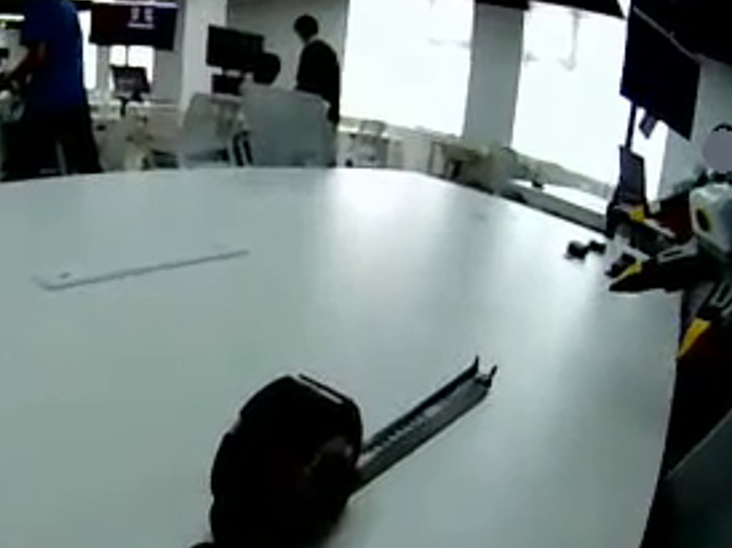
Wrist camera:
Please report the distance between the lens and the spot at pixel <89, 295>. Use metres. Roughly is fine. 0.54 metres.
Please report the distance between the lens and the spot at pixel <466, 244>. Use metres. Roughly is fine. 1.16 metres.
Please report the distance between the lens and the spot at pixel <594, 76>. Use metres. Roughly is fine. 5.36 metres.
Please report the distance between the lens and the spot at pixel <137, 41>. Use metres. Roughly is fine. 3.98 metres.
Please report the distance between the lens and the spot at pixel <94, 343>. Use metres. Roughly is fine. 0.44 metres.
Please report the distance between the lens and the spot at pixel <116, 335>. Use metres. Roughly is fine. 0.46 metres.
